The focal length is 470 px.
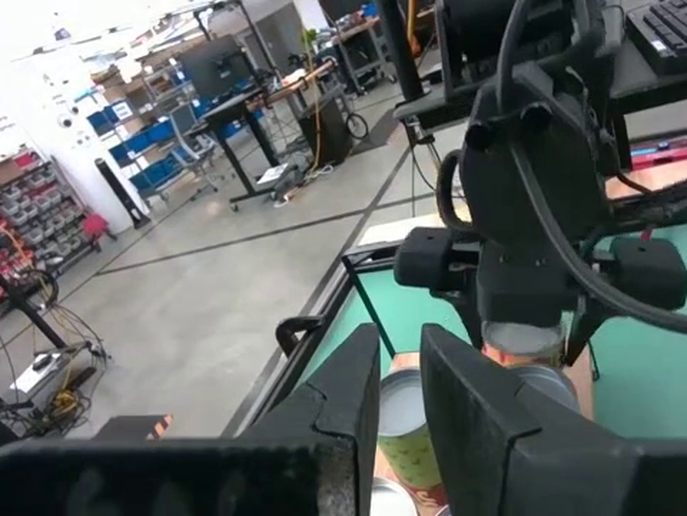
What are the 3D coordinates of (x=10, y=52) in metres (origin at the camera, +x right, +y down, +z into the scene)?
(-3.385, -2.090, 4.792)

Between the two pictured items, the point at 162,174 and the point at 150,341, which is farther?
the point at 162,174

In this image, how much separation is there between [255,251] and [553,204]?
11.661 ft

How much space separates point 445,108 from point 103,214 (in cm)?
553.0

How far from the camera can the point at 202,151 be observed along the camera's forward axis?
5.723 m

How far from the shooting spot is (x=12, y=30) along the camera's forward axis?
187.52 inches

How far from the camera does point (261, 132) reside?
474.3 centimetres

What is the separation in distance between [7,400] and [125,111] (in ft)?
12.274

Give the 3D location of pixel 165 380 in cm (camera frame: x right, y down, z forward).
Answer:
(-100.7, 69.3, 264.0)

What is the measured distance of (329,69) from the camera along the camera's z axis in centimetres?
511.7

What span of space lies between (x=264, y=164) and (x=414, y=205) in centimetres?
266.0

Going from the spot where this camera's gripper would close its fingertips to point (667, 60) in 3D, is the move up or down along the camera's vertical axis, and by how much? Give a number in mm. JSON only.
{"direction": "up", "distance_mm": 354}

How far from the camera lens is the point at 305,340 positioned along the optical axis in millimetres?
662

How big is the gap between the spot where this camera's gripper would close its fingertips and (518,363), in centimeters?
21.8

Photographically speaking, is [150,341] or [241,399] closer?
[241,399]

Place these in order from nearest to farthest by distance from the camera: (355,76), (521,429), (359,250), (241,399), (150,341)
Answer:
(521,429)
(359,250)
(241,399)
(150,341)
(355,76)

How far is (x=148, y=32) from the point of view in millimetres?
5307

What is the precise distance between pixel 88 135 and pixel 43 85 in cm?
62.3

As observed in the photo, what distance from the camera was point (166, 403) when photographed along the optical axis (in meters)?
2.436

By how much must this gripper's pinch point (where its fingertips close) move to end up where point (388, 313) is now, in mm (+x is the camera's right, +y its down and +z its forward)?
(50, 57, 538)

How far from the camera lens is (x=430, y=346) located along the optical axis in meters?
0.093

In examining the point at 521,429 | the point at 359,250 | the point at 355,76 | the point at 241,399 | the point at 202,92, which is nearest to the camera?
the point at 521,429

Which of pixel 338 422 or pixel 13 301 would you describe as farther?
pixel 13 301

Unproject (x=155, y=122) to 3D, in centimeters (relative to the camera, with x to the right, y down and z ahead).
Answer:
(-221.9, -159.7, 553.3)

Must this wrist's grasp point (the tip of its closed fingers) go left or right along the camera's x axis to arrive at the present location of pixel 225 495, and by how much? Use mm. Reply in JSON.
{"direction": "left", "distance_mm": 23}

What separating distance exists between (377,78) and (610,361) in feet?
19.555

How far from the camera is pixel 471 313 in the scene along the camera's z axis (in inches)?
13.78
